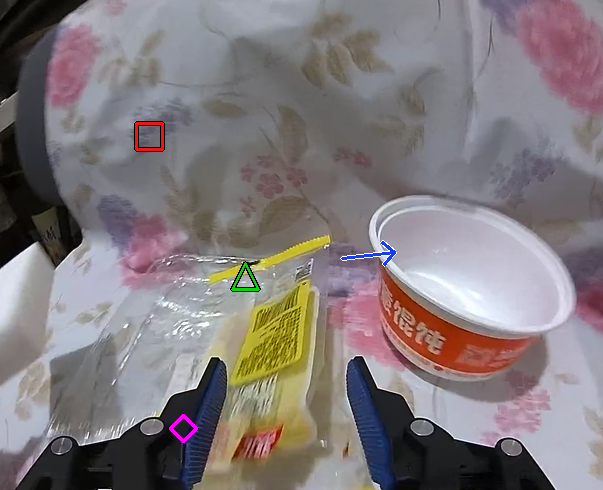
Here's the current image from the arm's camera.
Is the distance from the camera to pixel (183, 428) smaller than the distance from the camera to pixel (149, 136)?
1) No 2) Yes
2)
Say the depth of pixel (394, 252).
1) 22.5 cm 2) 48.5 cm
1)
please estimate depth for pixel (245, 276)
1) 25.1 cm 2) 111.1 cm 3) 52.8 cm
1)
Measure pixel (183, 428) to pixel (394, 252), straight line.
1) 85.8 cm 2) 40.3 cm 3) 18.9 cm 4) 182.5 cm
3)
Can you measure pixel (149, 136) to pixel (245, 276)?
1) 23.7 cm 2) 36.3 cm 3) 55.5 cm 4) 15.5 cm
4)
